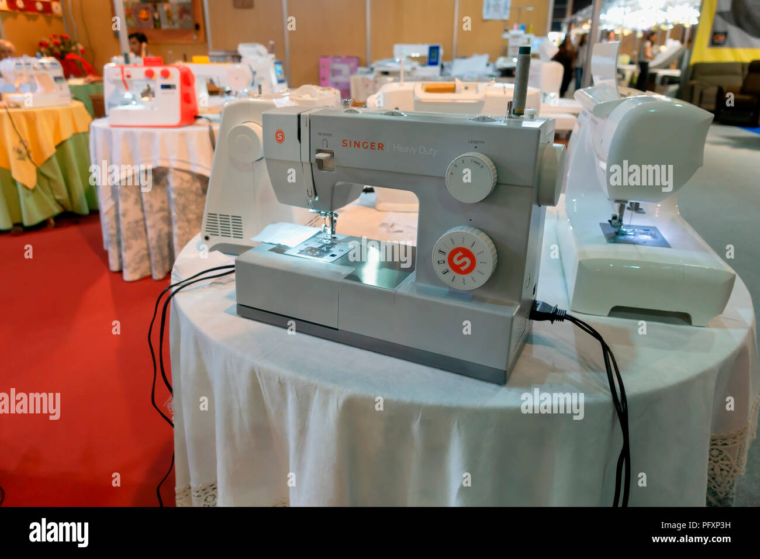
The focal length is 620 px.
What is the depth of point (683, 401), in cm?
68.3
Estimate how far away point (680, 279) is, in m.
0.771
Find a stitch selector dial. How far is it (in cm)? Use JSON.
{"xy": [464, 258], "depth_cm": 67.1}
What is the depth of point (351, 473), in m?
0.710
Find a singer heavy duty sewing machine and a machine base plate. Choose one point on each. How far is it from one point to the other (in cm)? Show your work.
Singer heavy duty sewing machine: pixel (450, 245), depth ≈ 67.6 cm
Machine base plate: pixel (379, 346), depth ≈ 72.4 cm
Difference across the image ≈ 13.9 cm
Depth difference = 72.4 - 67.6 = 4.8 cm
Distance = sqrt(difference across the image^2 + depth difference^2) = sqrt(13.9^2 + 4.8^2) = 14.7 cm
